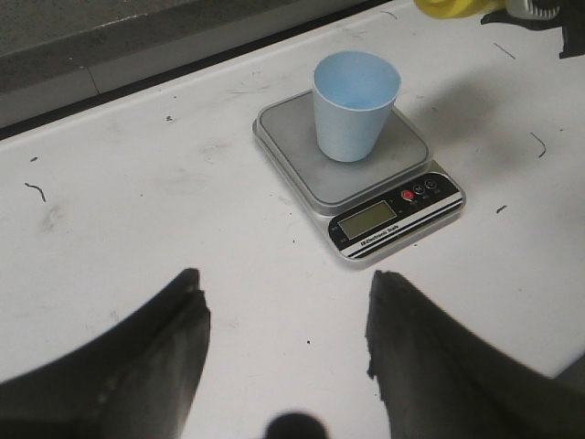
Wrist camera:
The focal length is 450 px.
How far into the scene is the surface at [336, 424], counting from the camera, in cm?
34.0cm, roughly.

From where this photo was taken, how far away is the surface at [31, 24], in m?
0.455m, roughly.

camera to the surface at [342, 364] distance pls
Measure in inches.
The surface at [342, 364] sits about 14.4in away.

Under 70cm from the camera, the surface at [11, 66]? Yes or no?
Yes

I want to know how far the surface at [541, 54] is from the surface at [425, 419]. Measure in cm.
About 64.3cm, straight-line.

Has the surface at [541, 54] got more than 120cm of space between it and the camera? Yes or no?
No

